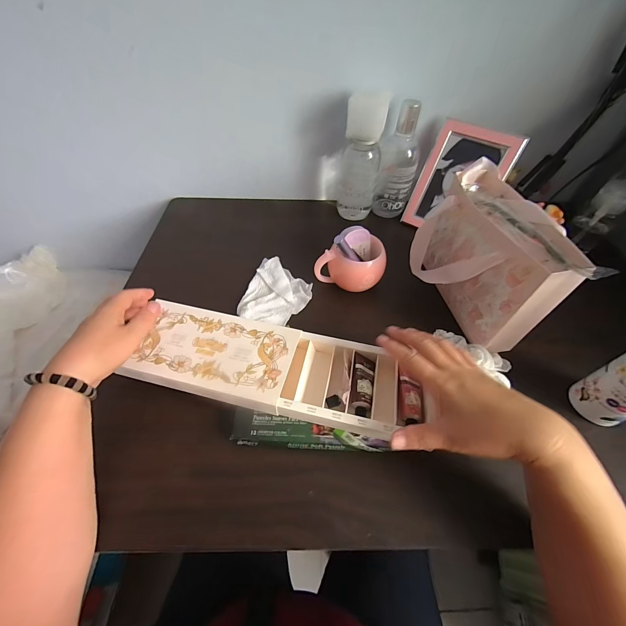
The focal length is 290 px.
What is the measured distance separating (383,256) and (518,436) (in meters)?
0.289

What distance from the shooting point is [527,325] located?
36.5cm

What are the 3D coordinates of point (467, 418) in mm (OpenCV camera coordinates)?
(131, 90, 248)

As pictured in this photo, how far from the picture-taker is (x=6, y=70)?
1115 mm

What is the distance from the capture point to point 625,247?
536 mm

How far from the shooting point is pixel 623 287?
20.73 inches

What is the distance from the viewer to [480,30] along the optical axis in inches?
19.31

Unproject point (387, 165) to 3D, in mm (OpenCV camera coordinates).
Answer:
(140, -277, 547)

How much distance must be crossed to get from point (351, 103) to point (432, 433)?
1.546 feet

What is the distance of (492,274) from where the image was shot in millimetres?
350

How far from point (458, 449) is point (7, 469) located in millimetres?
365

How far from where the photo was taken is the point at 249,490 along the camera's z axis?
0.301m

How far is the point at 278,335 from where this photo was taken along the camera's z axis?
370 millimetres

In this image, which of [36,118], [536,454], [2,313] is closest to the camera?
[536,454]

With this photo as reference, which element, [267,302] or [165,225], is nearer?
[267,302]

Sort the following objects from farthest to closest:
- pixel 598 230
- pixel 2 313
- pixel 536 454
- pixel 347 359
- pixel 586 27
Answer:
pixel 2 313 → pixel 598 230 → pixel 586 27 → pixel 347 359 → pixel 536 454

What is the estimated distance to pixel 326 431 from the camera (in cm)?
32.1

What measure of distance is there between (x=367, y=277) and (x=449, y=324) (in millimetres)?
146

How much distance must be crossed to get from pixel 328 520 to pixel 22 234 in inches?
76.15

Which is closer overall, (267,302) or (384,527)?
(384,527)

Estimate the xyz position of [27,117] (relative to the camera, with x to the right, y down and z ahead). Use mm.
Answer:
(-1303, -895, 1333)

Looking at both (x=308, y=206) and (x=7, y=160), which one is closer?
(x=308, y=206)

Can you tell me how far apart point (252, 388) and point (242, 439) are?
55mm
